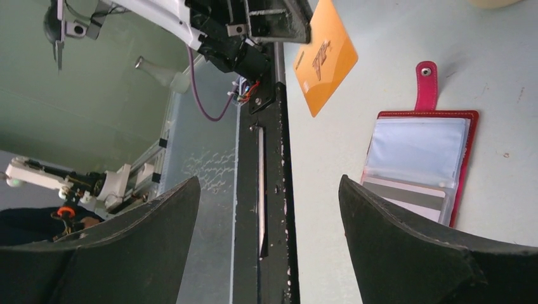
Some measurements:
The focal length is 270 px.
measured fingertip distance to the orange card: 9.9 centimeters.
